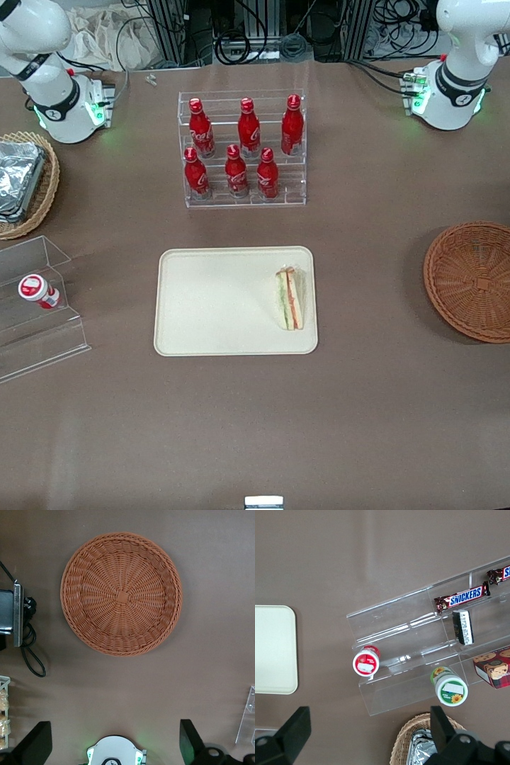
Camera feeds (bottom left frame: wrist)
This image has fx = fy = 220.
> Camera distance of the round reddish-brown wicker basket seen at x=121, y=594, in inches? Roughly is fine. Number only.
22
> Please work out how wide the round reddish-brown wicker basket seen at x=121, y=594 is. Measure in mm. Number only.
287
